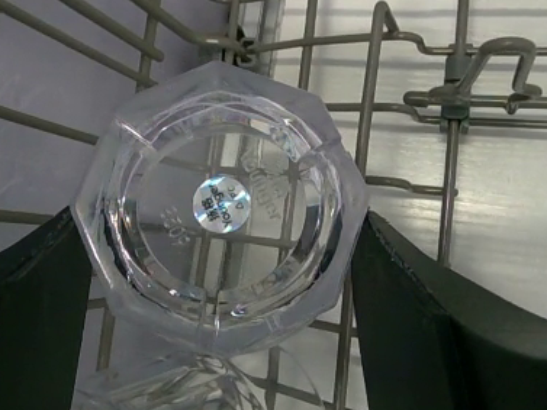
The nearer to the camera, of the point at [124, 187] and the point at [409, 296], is the point at [409, 296].
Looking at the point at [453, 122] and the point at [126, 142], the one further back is the point at [453, 122].
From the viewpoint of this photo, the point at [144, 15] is 22.3 cm away.
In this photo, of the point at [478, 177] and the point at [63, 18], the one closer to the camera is the point at [63, 18].
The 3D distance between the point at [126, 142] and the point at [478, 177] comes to 16.1 cm.
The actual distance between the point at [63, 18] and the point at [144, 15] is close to 5.0 cm.
